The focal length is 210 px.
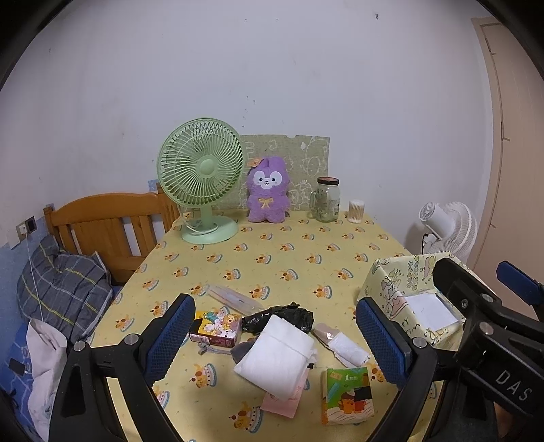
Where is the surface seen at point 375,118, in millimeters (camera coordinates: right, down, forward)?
(382, -452, 634)

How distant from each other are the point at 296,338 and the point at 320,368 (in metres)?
0.06

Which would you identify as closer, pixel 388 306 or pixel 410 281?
pixel 388 306

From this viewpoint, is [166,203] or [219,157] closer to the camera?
[219,157]

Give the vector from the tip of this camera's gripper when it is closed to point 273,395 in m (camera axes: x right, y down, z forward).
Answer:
(-0.001, 0.150, 0.064)

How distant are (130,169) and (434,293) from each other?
1.04 meters

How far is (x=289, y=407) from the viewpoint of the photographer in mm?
179

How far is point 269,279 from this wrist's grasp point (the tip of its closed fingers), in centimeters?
29.0

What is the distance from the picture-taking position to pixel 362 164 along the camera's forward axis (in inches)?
28.08

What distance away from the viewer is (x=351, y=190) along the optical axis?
758 mm

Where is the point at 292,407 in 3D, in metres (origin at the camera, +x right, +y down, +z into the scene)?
(0.020, 0.192, 0.179)

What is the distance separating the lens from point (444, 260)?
9.2cm

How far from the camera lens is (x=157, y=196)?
0.69 m

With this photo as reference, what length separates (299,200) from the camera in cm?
77.0

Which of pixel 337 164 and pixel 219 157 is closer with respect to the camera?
pixel 219 157

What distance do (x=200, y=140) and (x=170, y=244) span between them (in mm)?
301

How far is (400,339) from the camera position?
0.222 feet

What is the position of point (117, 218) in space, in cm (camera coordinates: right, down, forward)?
(-67.9, -8.5, 71.9)

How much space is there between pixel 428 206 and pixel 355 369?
74.7 centimetres

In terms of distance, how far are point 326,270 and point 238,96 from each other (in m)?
0.62

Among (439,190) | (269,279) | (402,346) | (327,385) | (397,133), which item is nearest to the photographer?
(402,346)

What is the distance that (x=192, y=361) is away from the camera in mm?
239

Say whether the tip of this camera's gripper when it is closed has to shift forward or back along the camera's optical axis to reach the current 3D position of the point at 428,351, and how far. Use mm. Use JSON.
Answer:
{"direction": "back", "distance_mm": 74}

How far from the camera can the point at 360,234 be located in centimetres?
60.4

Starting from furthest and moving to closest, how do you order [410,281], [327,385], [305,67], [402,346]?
1. [305,67]
2. [410,281]
3. [327,385]
4. [402,346]

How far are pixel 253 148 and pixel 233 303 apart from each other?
0.54 metres

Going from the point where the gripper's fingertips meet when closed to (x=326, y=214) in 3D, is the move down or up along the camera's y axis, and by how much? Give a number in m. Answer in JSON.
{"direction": "up", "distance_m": 0.112}
